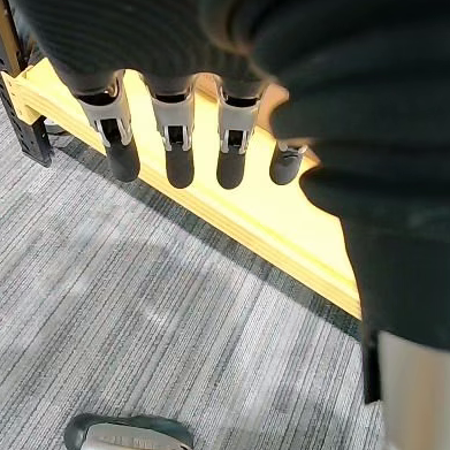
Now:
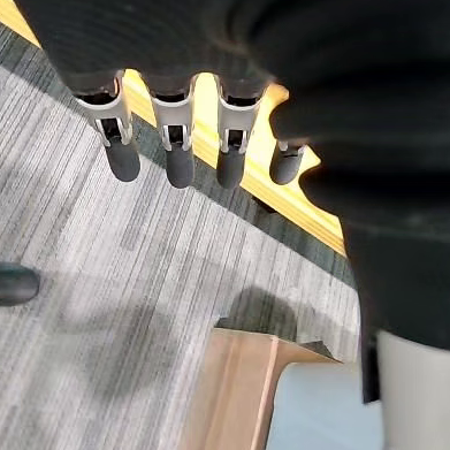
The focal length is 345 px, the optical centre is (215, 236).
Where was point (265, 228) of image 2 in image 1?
hidden
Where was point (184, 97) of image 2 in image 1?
on the gripper
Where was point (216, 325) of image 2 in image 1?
out of view
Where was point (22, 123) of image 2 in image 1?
[194, 277]
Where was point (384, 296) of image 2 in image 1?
on the gripper
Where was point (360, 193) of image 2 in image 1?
on the gripper
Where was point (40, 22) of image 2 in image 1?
on the gripper
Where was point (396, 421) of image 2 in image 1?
on the gripper
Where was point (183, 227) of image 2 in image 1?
[341, 385]
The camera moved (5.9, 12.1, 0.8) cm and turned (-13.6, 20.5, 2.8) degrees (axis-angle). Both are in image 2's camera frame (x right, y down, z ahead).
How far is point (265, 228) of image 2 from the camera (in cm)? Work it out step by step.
Same point in image 1: hidden, so can't triangulate
Estimated depth: about 83.5 cm
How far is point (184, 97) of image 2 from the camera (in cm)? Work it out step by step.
Same point in image 1: it moves with the camera, so can't triangulate
Estimated depth: about 13.0 cm
